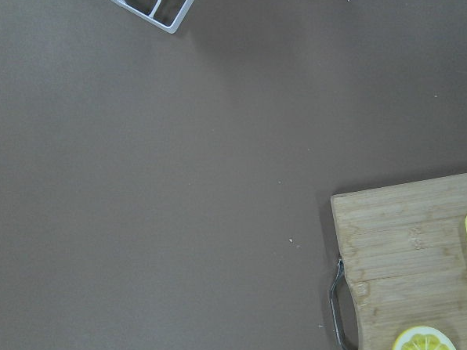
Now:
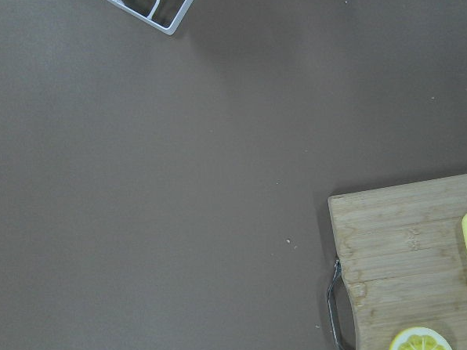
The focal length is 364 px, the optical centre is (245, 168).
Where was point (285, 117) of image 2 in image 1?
[287, 116]
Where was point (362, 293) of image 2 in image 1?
[365, 292]
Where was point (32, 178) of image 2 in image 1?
[33, 178]
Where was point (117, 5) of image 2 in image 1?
[119, 4]
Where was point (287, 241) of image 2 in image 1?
[290, 240]
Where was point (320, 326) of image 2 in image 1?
[322, 325]
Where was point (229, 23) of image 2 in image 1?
[231, 22]
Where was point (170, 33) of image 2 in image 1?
[172, 31]
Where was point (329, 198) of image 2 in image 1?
[331, 197]
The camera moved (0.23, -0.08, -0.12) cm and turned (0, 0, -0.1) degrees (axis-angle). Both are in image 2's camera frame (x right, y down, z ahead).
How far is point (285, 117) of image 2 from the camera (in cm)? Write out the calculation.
Same point in image 1: (287, 116)
Lens distortion: small
Without the rotation = (287, 116) rotated by (0, 0, 0.1) degrees = (287, 116)
Disparity in x = 287 - 285 = 2 px, too small to triangulate
Depth by eye: about 37.9 cm
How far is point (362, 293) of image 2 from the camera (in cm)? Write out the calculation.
Same point in image 1: (365, 292)
Lens distortion: small
Without the rotation = (365, 292) rotated by (0, 0, 0.1) degrees = (365, 292)
Disparity in x = 365 - 362 = 3 px, too small to triangulate
Depth by eye: about 34.8 cm
